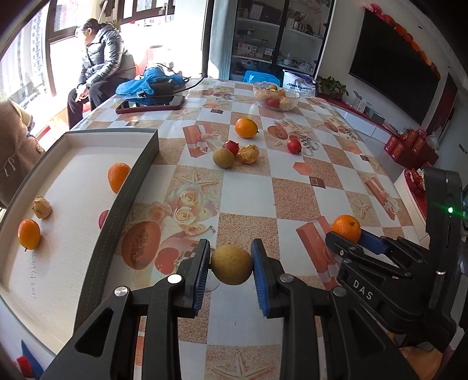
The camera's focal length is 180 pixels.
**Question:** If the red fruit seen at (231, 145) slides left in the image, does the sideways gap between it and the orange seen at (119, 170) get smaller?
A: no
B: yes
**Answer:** B

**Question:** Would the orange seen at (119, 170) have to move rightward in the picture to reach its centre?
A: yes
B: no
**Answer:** A

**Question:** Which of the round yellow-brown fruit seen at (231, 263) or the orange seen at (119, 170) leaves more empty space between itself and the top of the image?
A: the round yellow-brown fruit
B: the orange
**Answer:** A

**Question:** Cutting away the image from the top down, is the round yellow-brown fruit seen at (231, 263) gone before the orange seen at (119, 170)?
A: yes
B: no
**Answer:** B

